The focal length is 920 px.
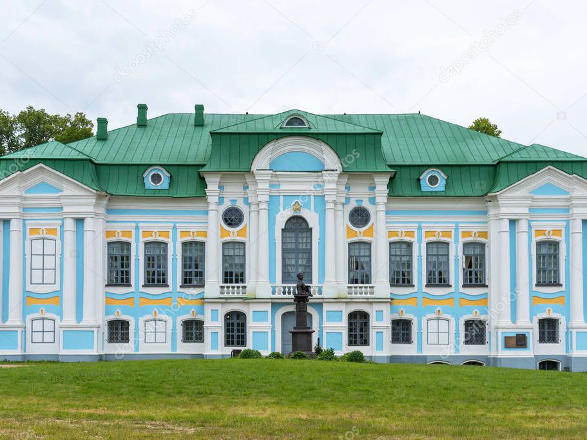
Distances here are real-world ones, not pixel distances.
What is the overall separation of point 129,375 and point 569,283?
20.5 m

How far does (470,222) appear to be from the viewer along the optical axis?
3905 cm

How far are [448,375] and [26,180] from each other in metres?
19.6

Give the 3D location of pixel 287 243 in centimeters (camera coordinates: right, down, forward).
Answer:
(-27, 100, 3847)

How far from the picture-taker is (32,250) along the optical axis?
37.6 m

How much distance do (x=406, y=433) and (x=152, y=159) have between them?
77.0ft

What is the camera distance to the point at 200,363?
28.5m

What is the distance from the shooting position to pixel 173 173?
3901cm

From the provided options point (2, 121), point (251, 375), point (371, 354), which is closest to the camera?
point (251, 375)

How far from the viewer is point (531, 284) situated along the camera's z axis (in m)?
38.2

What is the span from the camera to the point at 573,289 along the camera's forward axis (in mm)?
38029

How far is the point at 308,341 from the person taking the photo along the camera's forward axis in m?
32.7

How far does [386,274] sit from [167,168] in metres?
10.2

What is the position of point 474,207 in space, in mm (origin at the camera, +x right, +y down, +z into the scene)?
(7665, -546, 39051)

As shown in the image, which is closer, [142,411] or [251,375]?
[142,411]

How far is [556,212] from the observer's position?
38242 mm

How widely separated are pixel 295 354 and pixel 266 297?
6128mm

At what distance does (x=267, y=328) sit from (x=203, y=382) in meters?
12.7

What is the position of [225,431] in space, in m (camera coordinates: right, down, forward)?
(-1.38, 4.33, 18.77)

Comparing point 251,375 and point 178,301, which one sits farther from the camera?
point 178,301

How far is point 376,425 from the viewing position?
19613 millimetres

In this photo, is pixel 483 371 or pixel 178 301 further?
pixel 178 301

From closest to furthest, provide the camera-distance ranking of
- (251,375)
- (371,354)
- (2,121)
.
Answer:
(251,375) < (371,354) < (2,121)
